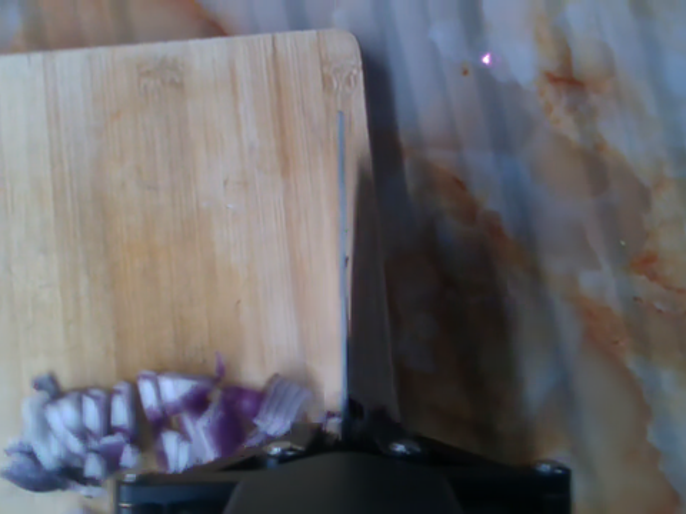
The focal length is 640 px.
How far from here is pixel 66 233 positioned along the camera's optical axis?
0.280 metres

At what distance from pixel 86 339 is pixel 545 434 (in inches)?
8.21

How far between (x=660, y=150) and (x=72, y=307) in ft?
0.905

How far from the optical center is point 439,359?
0.977ft

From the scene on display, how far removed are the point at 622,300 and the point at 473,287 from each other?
7.0cm

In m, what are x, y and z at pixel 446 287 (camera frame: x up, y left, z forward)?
(-0.014, -0.048, 0.299)

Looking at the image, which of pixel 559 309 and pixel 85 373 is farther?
pixel 559 309

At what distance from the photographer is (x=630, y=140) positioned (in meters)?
0.303

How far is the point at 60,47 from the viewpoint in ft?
0.984

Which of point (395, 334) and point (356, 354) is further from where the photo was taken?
point (395, 334)

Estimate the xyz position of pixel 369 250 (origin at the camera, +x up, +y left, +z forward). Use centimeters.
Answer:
(0.3, -1.2, 28.2)

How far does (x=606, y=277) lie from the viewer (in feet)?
0.986

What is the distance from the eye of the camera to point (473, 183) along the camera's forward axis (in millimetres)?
301

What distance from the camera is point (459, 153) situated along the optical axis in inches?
11.85

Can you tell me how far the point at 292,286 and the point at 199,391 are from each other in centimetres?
5.8

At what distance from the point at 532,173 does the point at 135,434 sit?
0.210 metres

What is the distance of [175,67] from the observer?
0.283 m

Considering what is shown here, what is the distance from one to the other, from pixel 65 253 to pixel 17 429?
0.251 ft

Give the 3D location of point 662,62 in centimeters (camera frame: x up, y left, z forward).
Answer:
(9.2, -15.1, 30.4)

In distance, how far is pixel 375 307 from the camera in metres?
0.281

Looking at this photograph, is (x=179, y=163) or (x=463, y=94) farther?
(x=463, y=94)
